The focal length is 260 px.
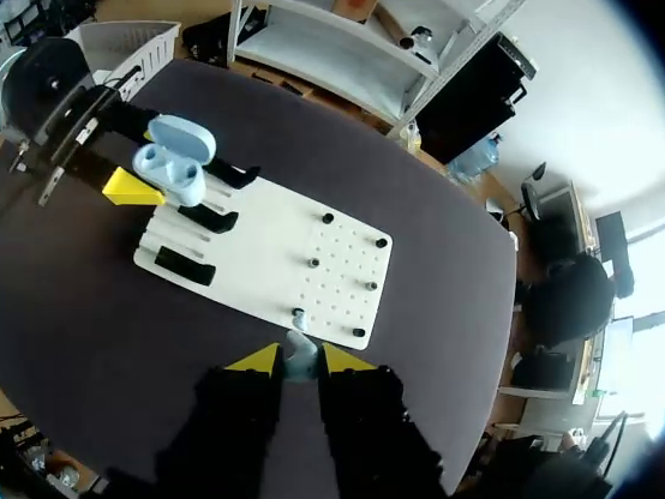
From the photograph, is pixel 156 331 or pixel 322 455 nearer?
pixel 156 331

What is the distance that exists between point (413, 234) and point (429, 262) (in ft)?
0.17

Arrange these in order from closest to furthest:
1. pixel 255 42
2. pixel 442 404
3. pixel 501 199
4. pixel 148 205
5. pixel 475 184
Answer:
pixel 148 205
pixel 442 404
pixel 255 42
pixel 475 184
pixel 501 199

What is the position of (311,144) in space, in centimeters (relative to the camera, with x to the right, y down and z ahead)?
(-2.9, -15.5, 35.2)

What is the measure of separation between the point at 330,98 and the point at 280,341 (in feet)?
5.04

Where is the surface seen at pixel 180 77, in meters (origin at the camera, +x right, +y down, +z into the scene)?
(-0.247, -0.299, 0.299)

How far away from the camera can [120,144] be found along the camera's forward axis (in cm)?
24.0

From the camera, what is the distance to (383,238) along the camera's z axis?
334mm

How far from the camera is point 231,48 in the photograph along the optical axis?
1.07 m

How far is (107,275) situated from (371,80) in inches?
67.43

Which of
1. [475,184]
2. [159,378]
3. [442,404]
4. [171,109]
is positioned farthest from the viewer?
[475,184]

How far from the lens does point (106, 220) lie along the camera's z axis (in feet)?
0.71

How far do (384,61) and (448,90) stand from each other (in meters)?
0.55

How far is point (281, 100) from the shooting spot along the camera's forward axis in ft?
1.17

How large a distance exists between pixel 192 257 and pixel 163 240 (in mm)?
41

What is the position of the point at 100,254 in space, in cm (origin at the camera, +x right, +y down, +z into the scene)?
(-27.1, 0.4, 20.6)

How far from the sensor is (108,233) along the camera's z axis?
21.5cm

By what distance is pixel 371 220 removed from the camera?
35.7 cm

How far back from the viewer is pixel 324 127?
0.37m

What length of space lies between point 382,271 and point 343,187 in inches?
5.05

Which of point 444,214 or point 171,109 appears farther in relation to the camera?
point 444,214

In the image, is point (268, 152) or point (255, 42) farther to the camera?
point (255, 42)

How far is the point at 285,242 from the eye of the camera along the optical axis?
29.3 cm
